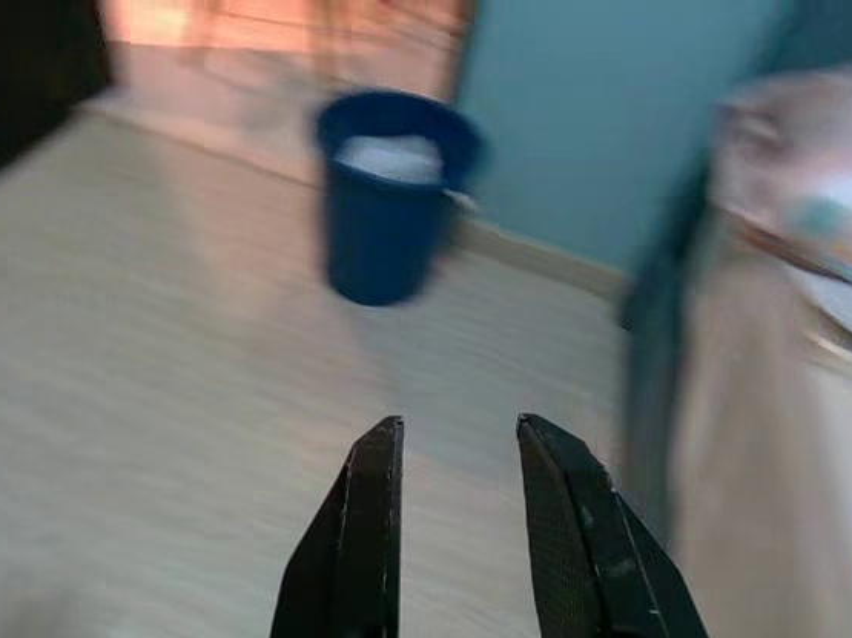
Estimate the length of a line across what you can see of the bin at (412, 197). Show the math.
Actual span ≈ 23.2 cm
Opposite edges: (321, 197), (467, 197)
Span in the image = 467 - 321 = 146 px
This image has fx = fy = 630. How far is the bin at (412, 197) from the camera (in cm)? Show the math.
Depth = focal length · actual span / span in the image = 630 · 23.2 / 146 = 100.1 cm
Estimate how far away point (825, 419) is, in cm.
49.4
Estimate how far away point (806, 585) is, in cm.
42.8
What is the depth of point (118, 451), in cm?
87.4
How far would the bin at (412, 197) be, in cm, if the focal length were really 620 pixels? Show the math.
Depth = focal length · actual span / span in the image = 620 · 23.2 / 146 = 98.5 cm
